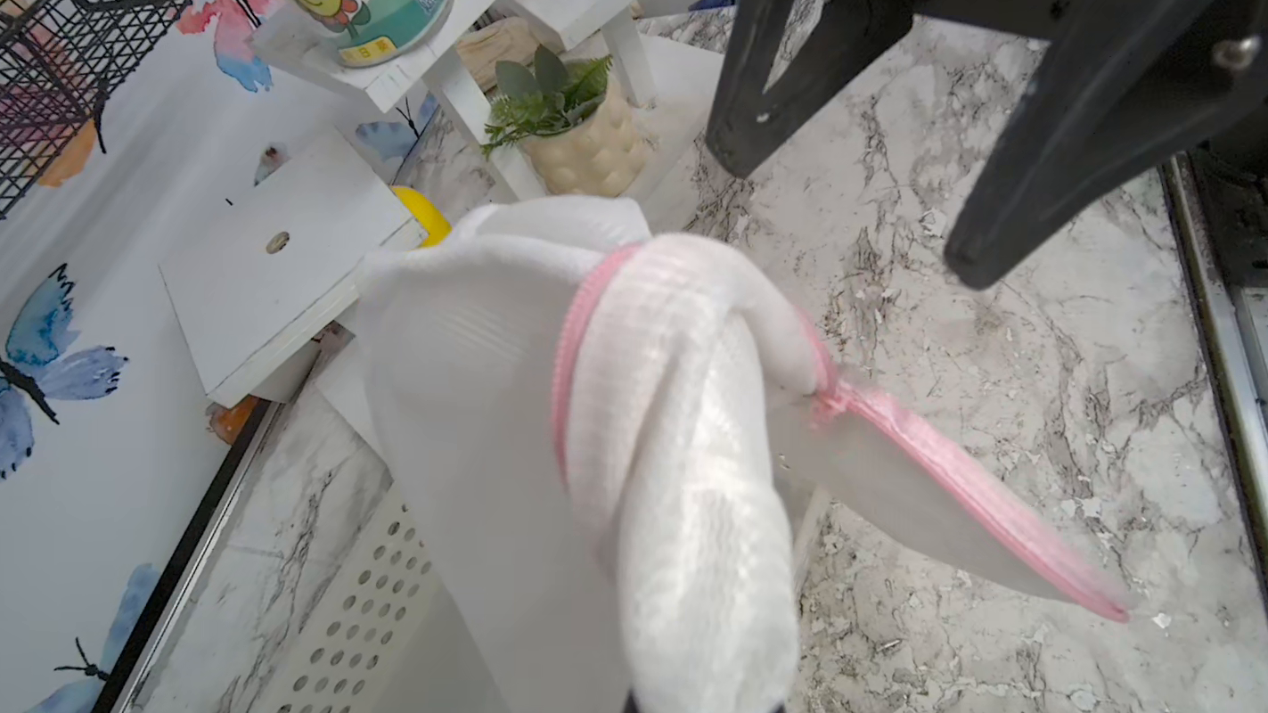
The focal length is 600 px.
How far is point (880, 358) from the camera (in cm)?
42.6
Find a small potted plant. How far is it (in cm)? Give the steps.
Pixel: (557, 112)
Endpoints: (491, 111), (638, 133)
Apparent size = √((638 − 491)² + (133 − 111)²) = 149 px
Physical size ≈ 12.8 cm
Distance from the camera = focal length × physical size / apparent size = 600 × 12.8 / 149 = 51.5 cm
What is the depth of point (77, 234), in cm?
44.1
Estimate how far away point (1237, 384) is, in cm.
36.1
